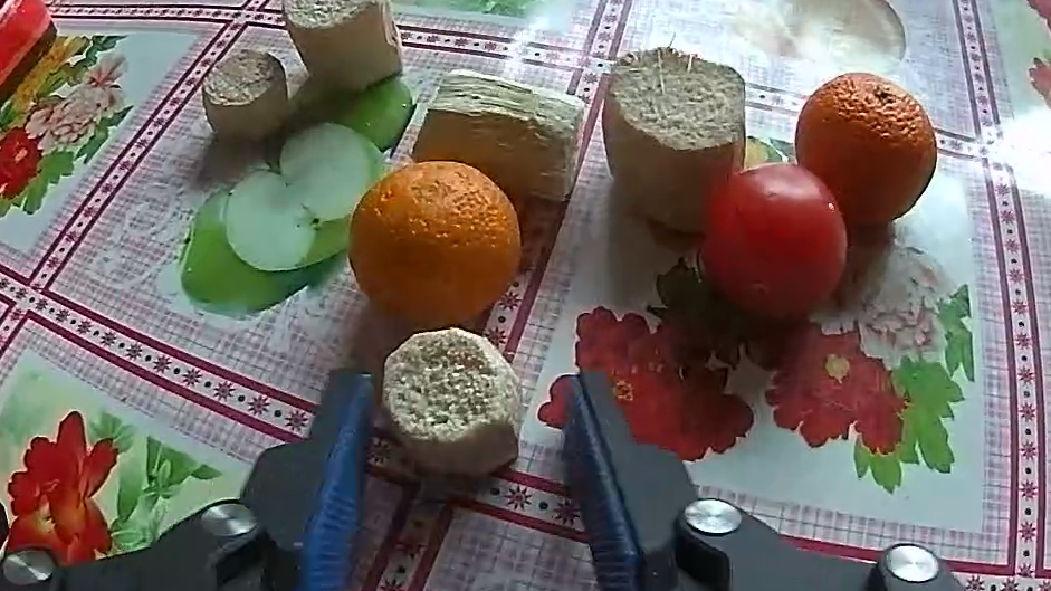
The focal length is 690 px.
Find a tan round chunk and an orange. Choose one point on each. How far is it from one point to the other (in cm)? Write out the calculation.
Tan round chunk: at (448, 382), depth ≈ 10.8 cm
Orange: at (430, 236), depth ≈ 12.7 cm
Offset in the image plane ≈ 2.3 cm
Depth offset = 12.7 - 10.8 = 1.9 cm
Straight-line distance = √(offset in the image plane² + depth offset²) = √(2.3² + 1.9²) = 3.0 cm
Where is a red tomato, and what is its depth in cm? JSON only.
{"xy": [777, 241], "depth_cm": 12.1}
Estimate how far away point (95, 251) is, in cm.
16.9
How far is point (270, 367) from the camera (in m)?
0.143
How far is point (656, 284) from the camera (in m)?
0.146
